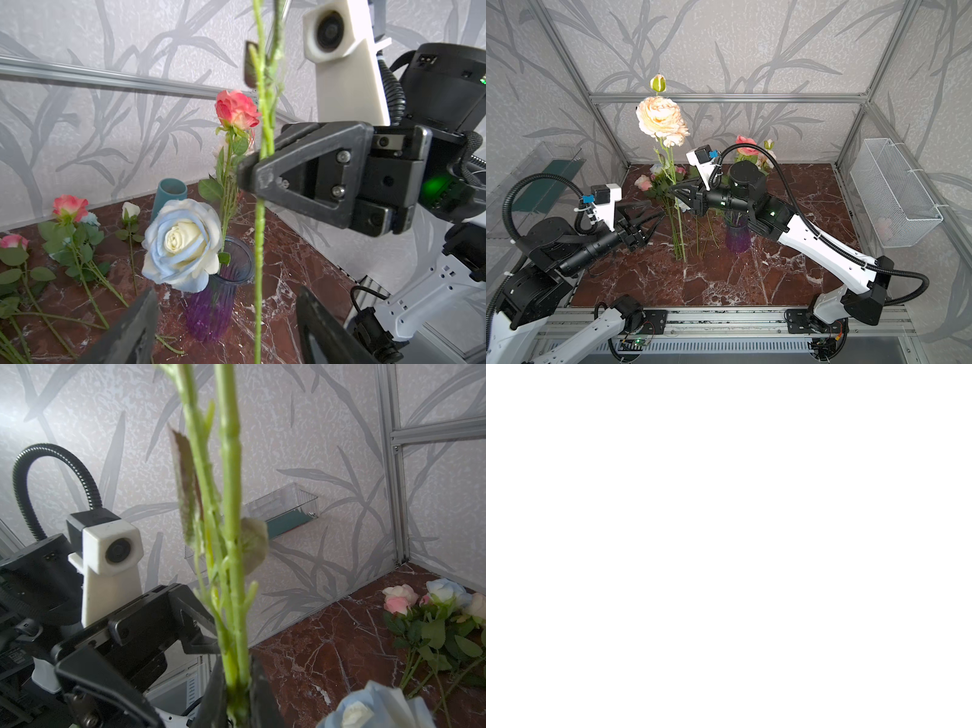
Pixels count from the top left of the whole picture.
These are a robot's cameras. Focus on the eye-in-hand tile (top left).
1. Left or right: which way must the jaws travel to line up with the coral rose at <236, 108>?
I'm going with right.
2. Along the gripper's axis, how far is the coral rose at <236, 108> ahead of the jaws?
About 27.6cm, forward only.
